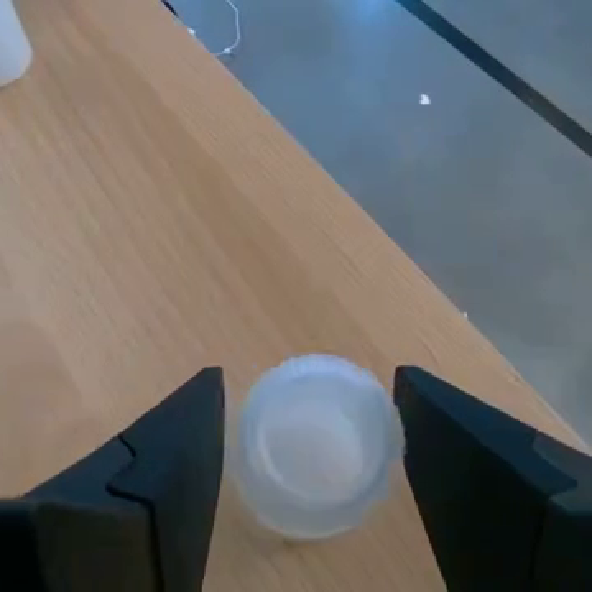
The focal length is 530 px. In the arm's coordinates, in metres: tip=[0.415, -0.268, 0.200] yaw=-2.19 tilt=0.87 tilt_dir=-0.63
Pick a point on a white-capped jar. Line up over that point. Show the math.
White-capped jar: pixel (306, 443)
Going straight down, the gripper lands at: (319, 386)
Gap right in the image ≈ -0.004 m
Gap up in the image ≈ -0.012 m
Image right, in the arm's axes = (cos(yaw), sin(yaw)) = (cos(-2.19), sin(-2.19)) = (-0.580, -0.814)
Image up, in the arm's axes = (-sin(yaw), cos(yaw)) = (0.814, -0.580)
Move = gap right × image right + gap up × image up = -0.004 × (-0.580, -0.814) + (-0.012) × (0.814, -0.580) = (-0.007, 0.010) m
New position = tip + move = (0.415, -0.268) + (-0.007, 0.010) = (0.408, -0.258) m
Length of the move = √((-0.007)² + 0.010²) = 0.012 m
Lined up before the move (within 0.02 m)? 0.012 < 0.02, so yes
